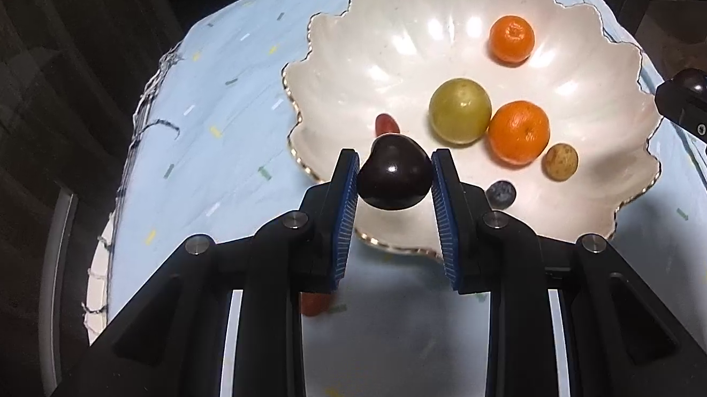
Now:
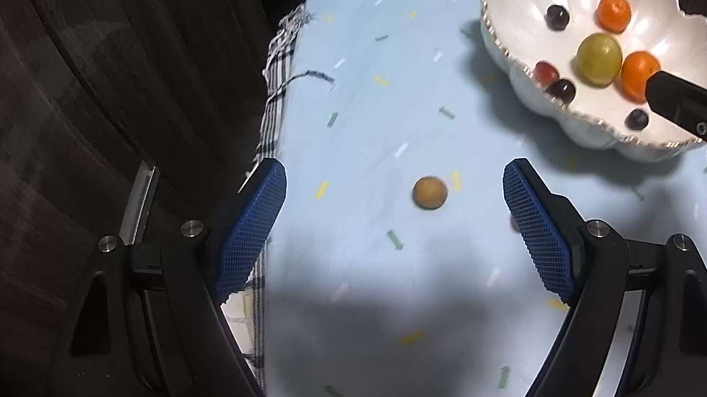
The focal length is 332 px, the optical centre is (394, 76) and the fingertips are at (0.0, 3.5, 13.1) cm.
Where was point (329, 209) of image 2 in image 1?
[154, 255]
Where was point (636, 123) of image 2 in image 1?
[495, 201]
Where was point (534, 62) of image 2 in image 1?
[376, 113]
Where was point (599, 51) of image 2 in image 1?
[451, 105]
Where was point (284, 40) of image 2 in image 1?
[157, 81]
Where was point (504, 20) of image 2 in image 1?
[348, 60]
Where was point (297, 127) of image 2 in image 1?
[140, 177]
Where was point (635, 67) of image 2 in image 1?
[504, 125]
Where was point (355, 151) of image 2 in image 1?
[178, 205]
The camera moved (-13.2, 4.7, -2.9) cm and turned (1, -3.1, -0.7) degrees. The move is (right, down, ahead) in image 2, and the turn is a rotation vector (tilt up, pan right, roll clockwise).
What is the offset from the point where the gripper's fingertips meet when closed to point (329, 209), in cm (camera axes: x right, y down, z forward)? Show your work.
Same point in image 1: (154, 255)
Lens distortion: too large to triangulate
Depth by eye ≈ 21.2 cm
Right of the camera ≈ -4.4 cm
Down from the camera ≈ 9.2 cm
Offset = (right, down, depth) - fingertips = (-4.4, 9.2, 21.2) - (0.0, 3.5, 13.1) = (-4.4, 5.7, 8.1) cm
Between the fingers? no
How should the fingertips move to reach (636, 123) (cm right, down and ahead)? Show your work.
Same point in image 1: (495, 201)
Lens distortion: too large to triangulate
Depth by eye ≈ 22.8 cm
Right of the camera ≈ 21.0 cm
Down from the camera ≈ 4.0 cm
Offset = (right, down, depth) - fingertips = (21.0, 4.0, 22.8) - (0.0, 3.5, 13.1) = (21.0, 0.5, 9.7) cm
Between the fingers? no
